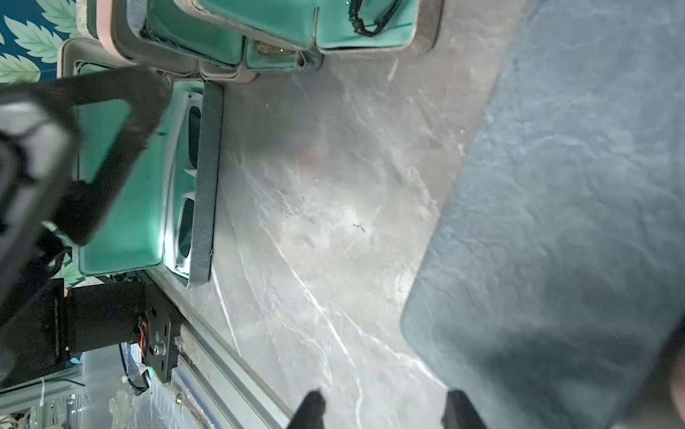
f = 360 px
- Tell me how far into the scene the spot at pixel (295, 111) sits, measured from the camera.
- 22.6 centimetres
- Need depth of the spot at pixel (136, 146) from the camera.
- 14.5 centimetres
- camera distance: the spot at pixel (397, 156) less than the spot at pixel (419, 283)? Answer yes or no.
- no
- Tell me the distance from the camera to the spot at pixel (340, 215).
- 19.9 centimetres
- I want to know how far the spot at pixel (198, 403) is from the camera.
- 33.4 centimetres
